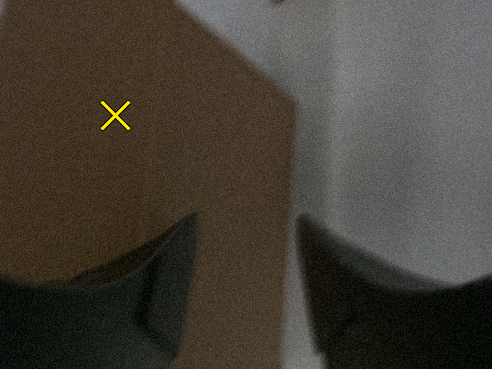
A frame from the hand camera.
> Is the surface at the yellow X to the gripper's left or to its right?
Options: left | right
left
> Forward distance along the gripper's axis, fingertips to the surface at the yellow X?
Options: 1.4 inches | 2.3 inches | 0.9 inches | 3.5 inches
1.4 inches
